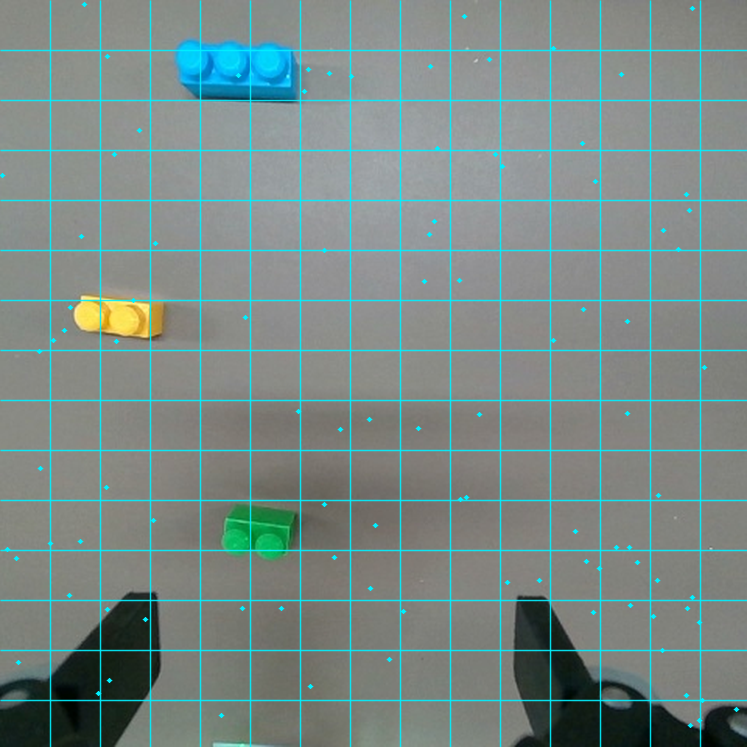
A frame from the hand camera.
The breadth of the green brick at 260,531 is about 2.6 inches.
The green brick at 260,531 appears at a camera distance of 22.8 inches.
